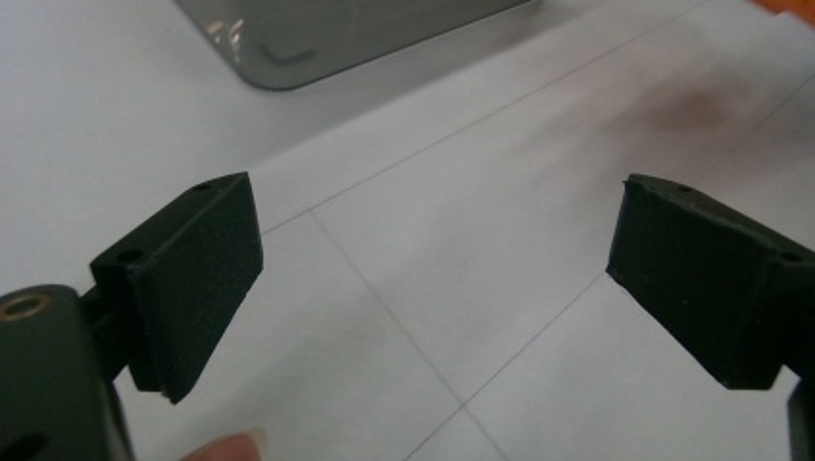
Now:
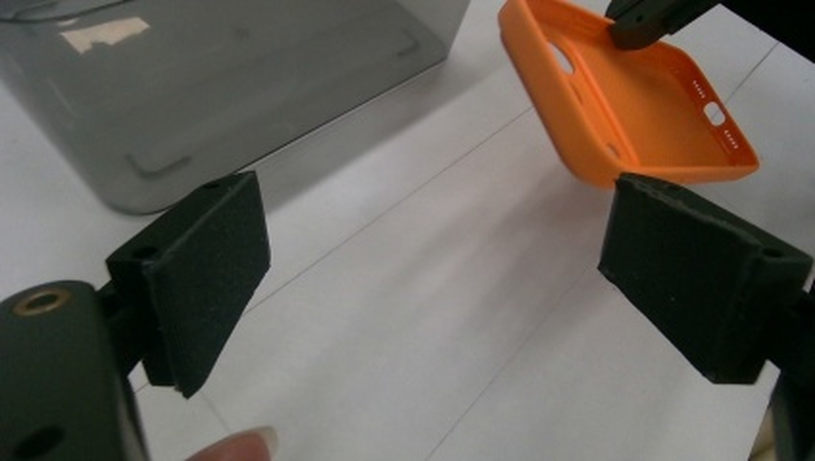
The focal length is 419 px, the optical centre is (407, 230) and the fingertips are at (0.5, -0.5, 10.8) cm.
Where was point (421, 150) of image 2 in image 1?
[532, 63]
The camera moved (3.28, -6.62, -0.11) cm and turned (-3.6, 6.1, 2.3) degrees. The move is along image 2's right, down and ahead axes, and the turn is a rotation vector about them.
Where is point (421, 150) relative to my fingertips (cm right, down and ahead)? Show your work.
Same point in image 1: (532, 63)
Lens distortion: small
Without the rotation = (532, 63) rotated by (3.6, -6.1, -2.3) degrees = (480, 32)
Disparity in y = 32 - 150 = -118 px
Pixels from centre = 32 - 230 = -198 px
Depth = (focal length × move down - pixels from centre × move ahead) / disparity = (419 × (-6.62) - (-198) × (-0.11)) / (-118) = (-2773.78 - 21.78) / (-118) = -2795.56 / (-118) = 23.7 cm
Right of the camera = (x - centre x) × depth / focal length = (421 - 407) × 23.7 / 419 = 0.8 cm
Down from the camera = (y - centre y) × depth / focal length = (150 - 230) × 23.7 / 419 = -4.5 cm
From the fingertips = (right, down, depth) - fingertips = (0.8, -4.5, 23.7) - (0.5, -0.5, 10.8) = (0.3, -4.0, 12.9) cm
Between the fingers? no
